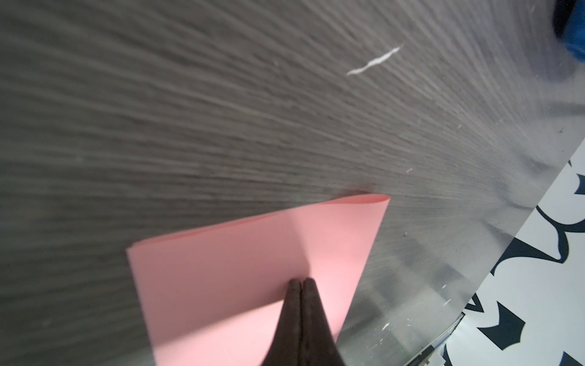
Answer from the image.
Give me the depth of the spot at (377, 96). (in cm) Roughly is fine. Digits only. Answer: 8
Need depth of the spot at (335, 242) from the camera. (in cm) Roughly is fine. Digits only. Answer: 10
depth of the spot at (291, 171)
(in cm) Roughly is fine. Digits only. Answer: 7
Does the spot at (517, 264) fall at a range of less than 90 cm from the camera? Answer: yes
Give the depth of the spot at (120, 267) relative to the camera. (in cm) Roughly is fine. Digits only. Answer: 5
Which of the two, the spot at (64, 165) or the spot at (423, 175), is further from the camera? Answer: spot at (423, 175)
